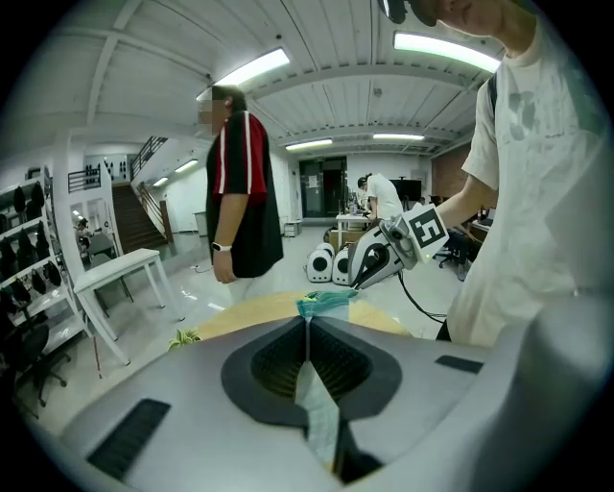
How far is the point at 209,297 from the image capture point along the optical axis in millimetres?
1643

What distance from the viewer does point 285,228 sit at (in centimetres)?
439.1

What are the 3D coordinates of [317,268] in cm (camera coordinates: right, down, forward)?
(14.3, 29.8, 186.5)

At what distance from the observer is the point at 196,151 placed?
323.1cm

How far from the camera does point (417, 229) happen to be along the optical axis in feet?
0.677

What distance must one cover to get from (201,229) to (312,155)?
4517 millimetres

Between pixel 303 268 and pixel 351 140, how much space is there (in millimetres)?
4262

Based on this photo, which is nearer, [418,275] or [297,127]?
[418,275]

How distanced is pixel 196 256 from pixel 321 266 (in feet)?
9.158

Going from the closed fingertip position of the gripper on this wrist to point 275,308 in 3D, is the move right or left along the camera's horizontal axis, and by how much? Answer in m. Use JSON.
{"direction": "left", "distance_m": 0.103}

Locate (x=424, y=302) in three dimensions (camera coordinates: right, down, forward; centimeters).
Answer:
(140.6, 67.2, 137.5)

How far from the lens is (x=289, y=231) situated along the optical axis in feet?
14.380

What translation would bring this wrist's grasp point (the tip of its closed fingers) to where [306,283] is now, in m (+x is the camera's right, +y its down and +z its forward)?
(-0.002, 0.471, 1.834)

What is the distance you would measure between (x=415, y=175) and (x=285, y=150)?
4.810 m

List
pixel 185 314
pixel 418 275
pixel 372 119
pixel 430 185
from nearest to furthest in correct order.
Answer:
pixel 185 314
pixel 418 275
pixel 372 119
pixel 430 185

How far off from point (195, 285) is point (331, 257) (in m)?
2.108

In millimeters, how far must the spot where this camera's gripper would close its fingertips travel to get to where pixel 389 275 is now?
200

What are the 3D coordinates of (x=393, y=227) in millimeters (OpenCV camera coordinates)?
(149, -31, 223)

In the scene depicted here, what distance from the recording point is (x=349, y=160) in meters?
4.937

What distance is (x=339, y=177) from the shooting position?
5.333 m

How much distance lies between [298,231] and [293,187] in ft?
5.814

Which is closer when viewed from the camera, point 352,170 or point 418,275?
point 418,275

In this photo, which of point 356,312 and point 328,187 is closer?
point 356,312

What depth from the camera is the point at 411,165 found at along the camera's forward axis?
14.058ft

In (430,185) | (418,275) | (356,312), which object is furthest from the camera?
(430,185)

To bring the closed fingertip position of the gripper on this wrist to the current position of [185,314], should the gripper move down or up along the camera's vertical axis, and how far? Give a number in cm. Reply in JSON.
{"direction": "down", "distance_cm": 74.7}

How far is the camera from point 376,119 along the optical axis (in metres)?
2.587
